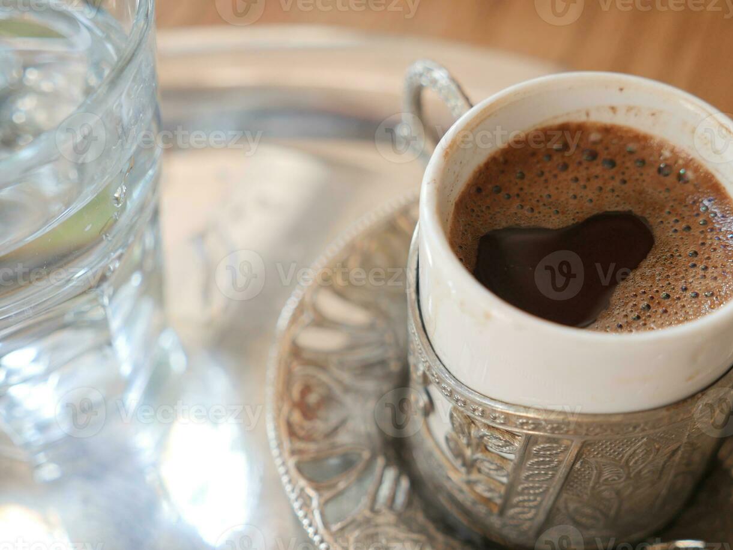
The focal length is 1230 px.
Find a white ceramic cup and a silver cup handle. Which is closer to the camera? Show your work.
White ceramic cup: at (574, 352), depth ~ 19.2 cm
Silver cup handle: at (415, 103), depth ~ 25.3 cm
Compare the depths: 19.2 < 25.3
Closer to the camera: white ceramic cup
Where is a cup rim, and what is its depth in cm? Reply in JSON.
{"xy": [580, 334], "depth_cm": 19.1}
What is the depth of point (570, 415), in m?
0.203
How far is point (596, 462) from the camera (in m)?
0.213
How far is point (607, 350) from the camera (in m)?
0.192
